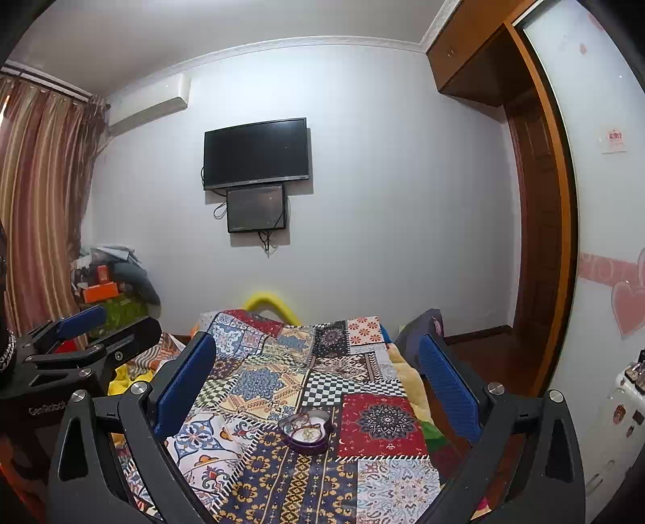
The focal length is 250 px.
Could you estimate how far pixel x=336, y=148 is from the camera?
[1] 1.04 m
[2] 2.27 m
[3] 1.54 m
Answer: [3] 1.54 m
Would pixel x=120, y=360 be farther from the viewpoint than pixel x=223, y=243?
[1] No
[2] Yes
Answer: [1] No
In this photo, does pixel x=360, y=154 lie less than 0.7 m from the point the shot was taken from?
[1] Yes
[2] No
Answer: [2] No
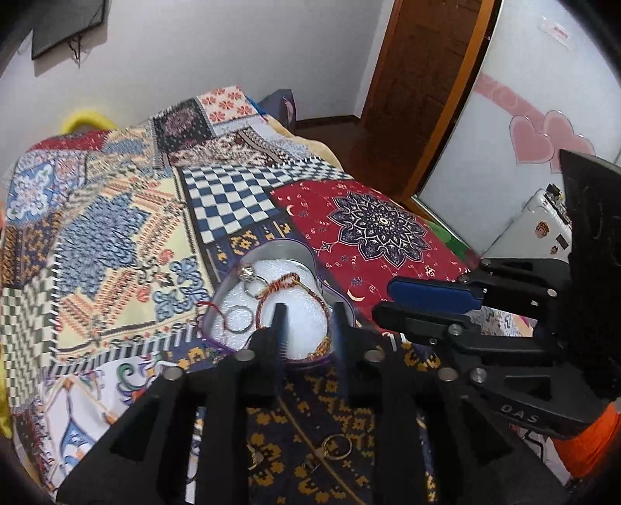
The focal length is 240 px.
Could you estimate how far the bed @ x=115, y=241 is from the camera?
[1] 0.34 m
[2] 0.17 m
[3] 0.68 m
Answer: [2] 0.17 m
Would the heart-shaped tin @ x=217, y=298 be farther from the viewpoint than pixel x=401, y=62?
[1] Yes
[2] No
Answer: [2] No
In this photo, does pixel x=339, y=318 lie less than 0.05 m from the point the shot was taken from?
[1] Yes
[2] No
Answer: [2] No
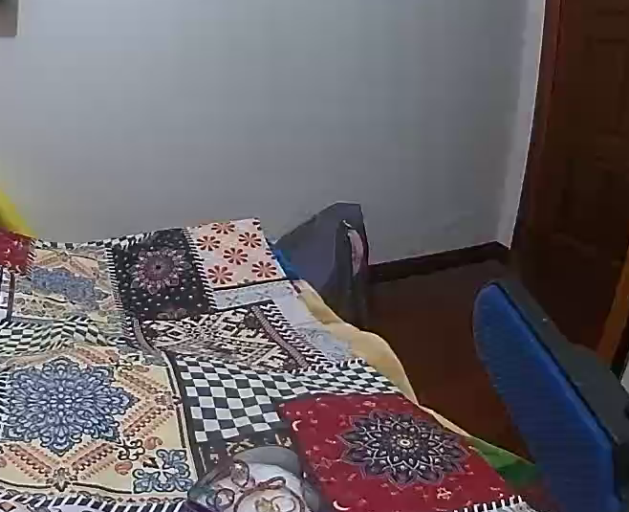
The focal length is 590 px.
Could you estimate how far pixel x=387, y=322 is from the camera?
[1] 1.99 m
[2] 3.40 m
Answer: [1] 1.99 m
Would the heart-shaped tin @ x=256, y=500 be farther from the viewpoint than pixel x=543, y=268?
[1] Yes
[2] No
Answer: [2] No
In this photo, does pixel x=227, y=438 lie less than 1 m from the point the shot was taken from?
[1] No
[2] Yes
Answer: [2] Yes
